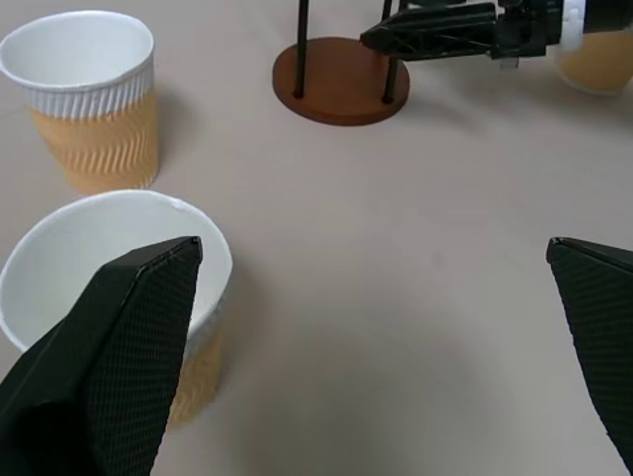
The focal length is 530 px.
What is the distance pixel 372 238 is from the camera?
295 millimetres

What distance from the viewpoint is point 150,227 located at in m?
0.19

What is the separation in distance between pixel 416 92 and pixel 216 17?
7.13 inches

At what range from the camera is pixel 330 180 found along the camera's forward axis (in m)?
0.32

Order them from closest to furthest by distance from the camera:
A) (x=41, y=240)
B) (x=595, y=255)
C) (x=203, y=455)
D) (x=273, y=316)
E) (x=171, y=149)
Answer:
(x=595, y=255), (x=41, y=240), (x=203, y=455), (x=273, y=316), (x=171, y=149)

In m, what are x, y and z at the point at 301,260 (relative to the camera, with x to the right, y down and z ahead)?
(-0.008, 0.012, 0.282)

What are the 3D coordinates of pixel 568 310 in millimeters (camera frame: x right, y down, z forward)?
(48, 14, 99)

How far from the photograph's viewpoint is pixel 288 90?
356 mm

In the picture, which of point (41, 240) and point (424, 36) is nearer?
point (41, 240)

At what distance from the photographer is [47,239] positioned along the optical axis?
0.572ft

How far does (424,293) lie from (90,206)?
168 mm

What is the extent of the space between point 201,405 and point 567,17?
0.845 feet

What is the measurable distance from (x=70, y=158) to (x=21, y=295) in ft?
0.39

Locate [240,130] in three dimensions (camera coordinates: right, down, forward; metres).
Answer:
(-0.050, -0.071, 0.344)

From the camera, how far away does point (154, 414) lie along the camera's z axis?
0.08 metres

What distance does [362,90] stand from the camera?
1.193 ft

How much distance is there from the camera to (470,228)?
0.30 m

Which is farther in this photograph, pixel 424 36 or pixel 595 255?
pixel 424 36

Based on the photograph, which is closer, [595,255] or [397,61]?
[595,255]

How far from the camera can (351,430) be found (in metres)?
0.23

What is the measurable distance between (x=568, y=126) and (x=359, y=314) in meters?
0.22

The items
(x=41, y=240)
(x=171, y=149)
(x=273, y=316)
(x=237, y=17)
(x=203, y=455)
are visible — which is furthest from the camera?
(x=237, y=17)
